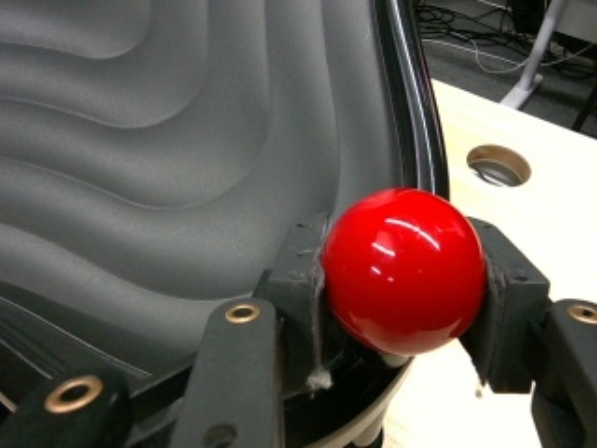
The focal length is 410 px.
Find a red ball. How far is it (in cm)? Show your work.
Pixel: (402, 254)
Opposite edges: (329, 296), (480, 246)
Span in the image = √((480 − 329)² + (296 − 246)²) = 159 px
Actual span ≈ 3.2 cm
Depth = focal length × actual span / span in the image = 410 × 3.2 / 159 = 8.3 cm
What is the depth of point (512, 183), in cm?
31.4
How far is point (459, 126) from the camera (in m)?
0.348
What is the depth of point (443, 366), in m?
0.209
